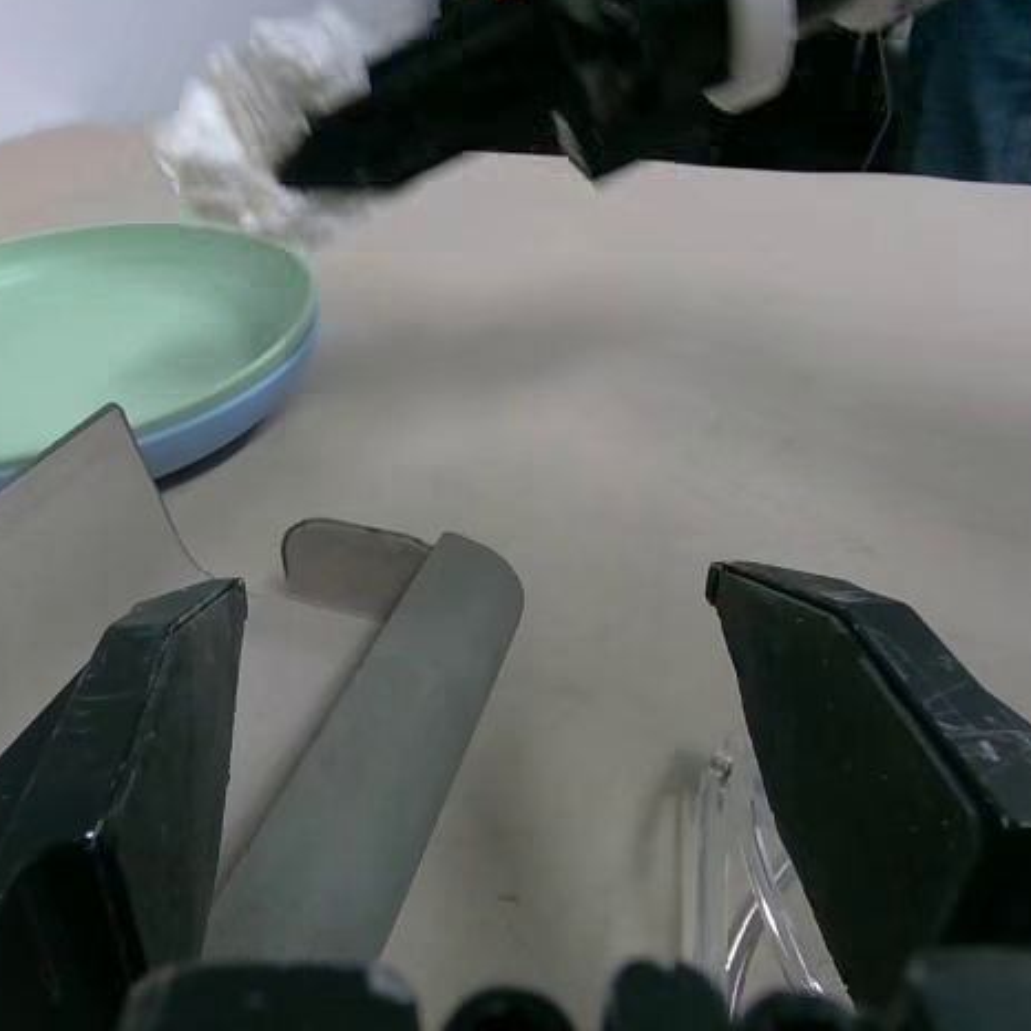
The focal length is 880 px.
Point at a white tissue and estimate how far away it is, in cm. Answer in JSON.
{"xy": [242, 118], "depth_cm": 21.5}
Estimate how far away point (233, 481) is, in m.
0.260
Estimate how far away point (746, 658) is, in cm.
9.4
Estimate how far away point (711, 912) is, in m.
0.145
